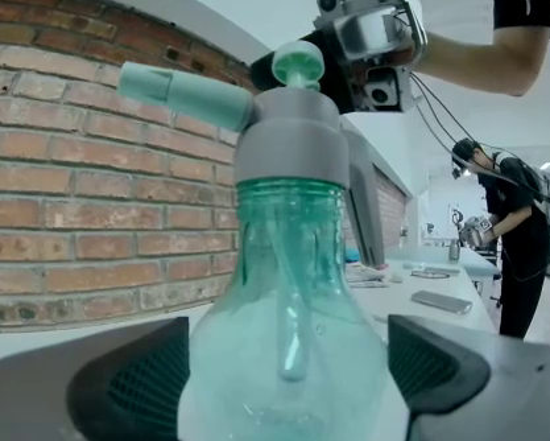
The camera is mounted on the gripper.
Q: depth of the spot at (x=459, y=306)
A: 33.7 cm
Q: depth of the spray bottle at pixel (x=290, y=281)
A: 6.8 cm
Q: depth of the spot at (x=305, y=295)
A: 6.7 cm
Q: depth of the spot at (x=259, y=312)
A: 6.7 cm
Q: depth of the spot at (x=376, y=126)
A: 108.0 cm
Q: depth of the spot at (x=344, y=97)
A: 17.7 cm
